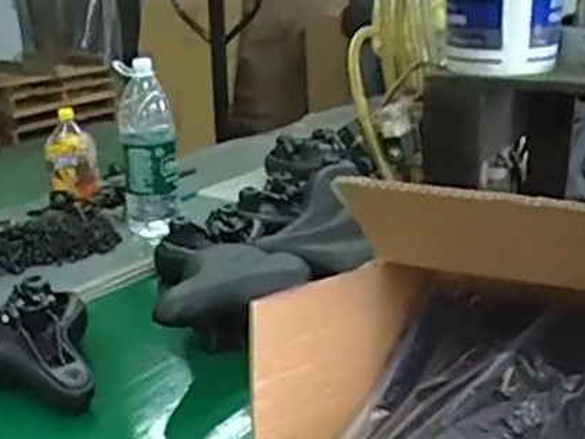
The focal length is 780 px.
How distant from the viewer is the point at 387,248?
62.2cm

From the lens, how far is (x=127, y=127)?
1405mm

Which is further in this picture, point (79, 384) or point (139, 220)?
point (139, 220)

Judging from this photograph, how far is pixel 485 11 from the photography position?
72.3cm

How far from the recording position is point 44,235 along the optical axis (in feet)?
4.49

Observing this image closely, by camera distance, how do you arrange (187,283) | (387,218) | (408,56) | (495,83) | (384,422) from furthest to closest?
(187,283) → (408,56) → (495,83) → (384,422) → (387,218)

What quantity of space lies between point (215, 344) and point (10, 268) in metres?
0.48

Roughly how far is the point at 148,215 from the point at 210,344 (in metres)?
0.51

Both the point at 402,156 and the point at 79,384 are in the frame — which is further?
the point at 79,384

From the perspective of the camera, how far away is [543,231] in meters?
0.52

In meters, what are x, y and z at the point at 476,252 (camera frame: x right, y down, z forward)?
(0.136, 0.025, 0.587)

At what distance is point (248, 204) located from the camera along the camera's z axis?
1438 millimetres

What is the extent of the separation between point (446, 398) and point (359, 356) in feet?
0.27

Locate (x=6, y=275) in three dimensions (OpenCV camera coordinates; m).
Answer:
(-0.475, 0.092, 1.280)

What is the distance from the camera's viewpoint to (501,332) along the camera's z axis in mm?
745

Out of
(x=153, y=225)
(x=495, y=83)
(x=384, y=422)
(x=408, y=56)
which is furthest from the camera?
(x=153, y=225)

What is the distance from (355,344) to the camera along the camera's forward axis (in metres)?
0.68

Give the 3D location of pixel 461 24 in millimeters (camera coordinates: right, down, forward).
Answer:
(159, -183, 741)

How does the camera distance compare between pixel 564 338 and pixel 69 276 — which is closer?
pixel 564 338

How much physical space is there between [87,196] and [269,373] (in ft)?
3.63

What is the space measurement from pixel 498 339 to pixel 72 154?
113.8 cm

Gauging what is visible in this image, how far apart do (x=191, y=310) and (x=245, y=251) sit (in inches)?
8.18

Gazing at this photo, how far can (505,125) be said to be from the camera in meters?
0.99
